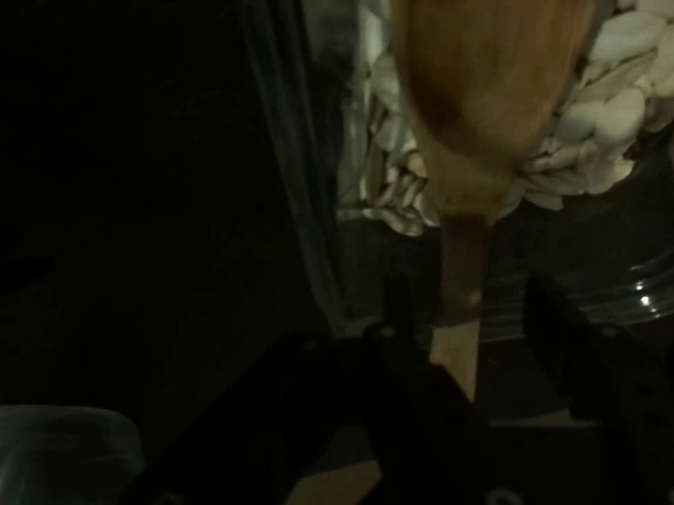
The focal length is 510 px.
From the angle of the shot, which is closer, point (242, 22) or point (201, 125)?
point (242, 22)

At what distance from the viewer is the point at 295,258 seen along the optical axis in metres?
0.253

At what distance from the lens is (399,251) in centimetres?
20.3

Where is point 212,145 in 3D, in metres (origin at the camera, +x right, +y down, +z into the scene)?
(-0.046, -0.040, 0.195)

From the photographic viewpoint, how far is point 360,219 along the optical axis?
0.638 feet

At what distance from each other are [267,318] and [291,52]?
17.1 cm

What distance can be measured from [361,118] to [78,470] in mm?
295

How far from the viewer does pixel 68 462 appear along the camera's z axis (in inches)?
12.99

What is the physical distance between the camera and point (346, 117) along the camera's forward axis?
16.5cm

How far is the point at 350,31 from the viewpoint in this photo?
0.466 feet

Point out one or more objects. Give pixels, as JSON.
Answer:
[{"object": "wooden spoon", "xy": [471, 189]}, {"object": "clear container", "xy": [38, 449]}]

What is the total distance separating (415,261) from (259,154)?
0.074 metres

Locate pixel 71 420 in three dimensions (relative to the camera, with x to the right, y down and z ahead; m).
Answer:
(-0.172, 0.110, 0.348)

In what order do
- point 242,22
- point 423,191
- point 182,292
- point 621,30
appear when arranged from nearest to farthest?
point 621,30
point 242,22
point 423,191
point 182,292

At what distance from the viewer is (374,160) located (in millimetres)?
175

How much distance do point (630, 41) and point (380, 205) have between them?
0.092 metres

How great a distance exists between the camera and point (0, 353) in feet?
0.965

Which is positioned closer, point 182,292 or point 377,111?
point 377,111
